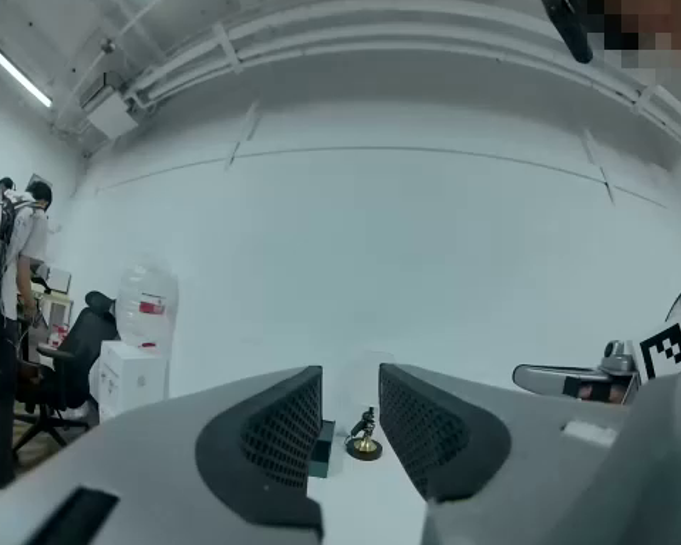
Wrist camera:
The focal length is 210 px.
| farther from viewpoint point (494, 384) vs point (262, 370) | point (262, 370) |
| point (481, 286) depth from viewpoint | 79.9 cm |
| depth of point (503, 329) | 73.3 cm |
